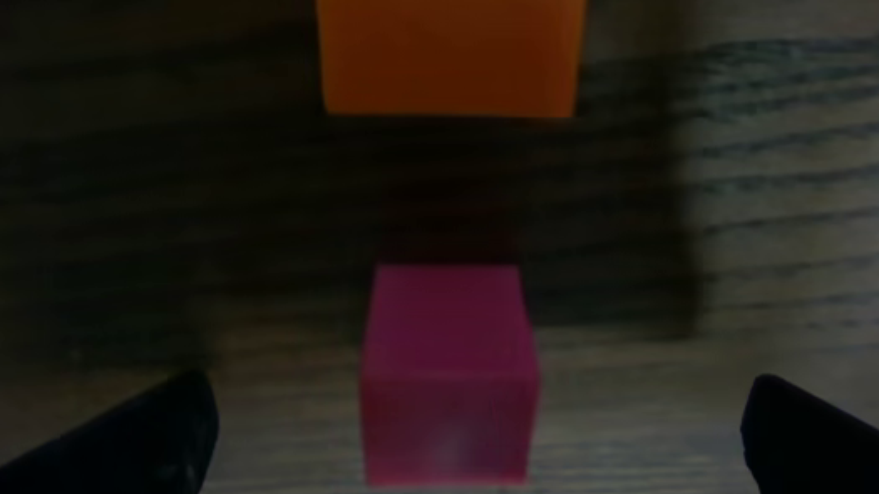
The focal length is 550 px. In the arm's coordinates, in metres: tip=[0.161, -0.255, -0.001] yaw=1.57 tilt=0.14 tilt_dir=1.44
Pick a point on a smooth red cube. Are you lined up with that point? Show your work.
Smooth red cube: at (449, 354)
Spot straight below the gripper: (478, 406)
Gap right in the image ≈ -0.004 m
Gap up in the image ≈ 0.021 m
Image right, in the arm's axes = (cos(yaw), sin(yaw)) = (cos(1.57), sin(1.57)) = (0.001, 1.000)
Image up, in the arm's axes = (-sin(yaw), cos(yaw)) = (-1.000, 0.001)
Move = gap right × image right + gap up × image up = -0.004 × (0.001, 1.000) + 0.021 × (-1.000, 0.001) = (-0.021, -0.004) m
Target = tip + move = (0.161, -0.255) + (-0.021, -0.004) = (0.140, -0.259) m
Length of the move = √((-0.021)² + (-0.004)²) = 0.021 m
Lined up (within 0.02 m)? 0.021 ≥ 0.02, so no
